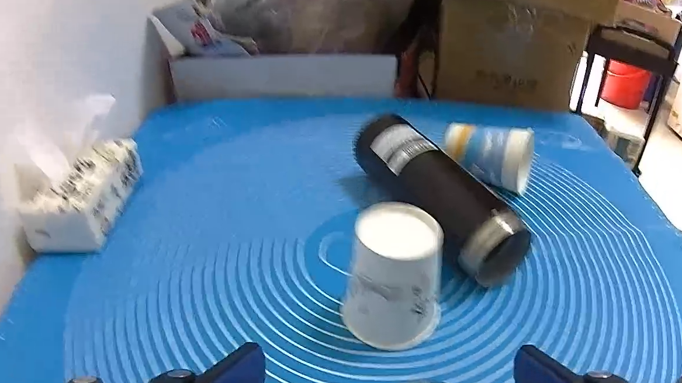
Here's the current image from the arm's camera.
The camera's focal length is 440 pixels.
Is the white paper cup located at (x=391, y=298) wider than a width of 2.5 cm?
1. No
2. Yes
=> 2
Given that the white paper cup won't move, must the tissue box located at (x=70, y=216) go left or right to reach it?
1. right
2. left
=> 1
Which vertical direction in the image is the white paper cup from the tissue box located at (x=70, y=216)? Pick up or down.
1. up
2. down
=> 2
